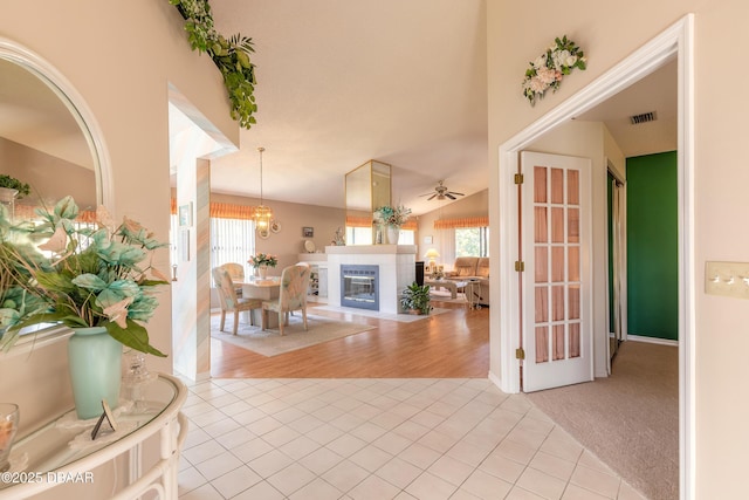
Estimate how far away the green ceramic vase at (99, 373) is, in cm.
86.7
